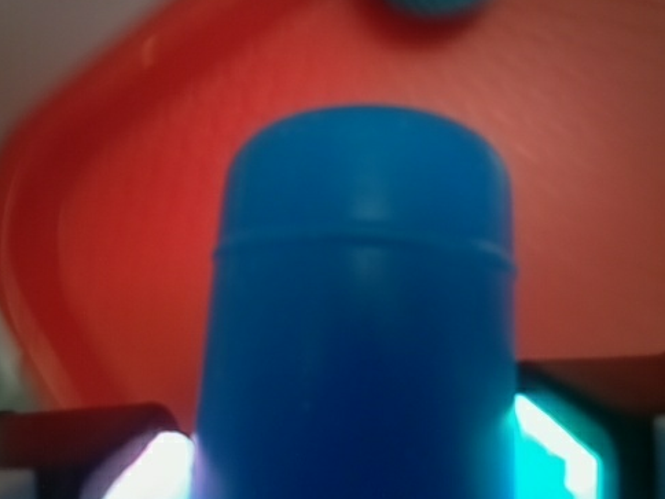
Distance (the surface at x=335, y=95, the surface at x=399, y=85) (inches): 0.9
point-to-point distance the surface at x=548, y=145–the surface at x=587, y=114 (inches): 0.6
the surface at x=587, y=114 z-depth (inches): 5.6
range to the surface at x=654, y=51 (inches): 5.4
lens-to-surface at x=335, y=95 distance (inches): 6.1
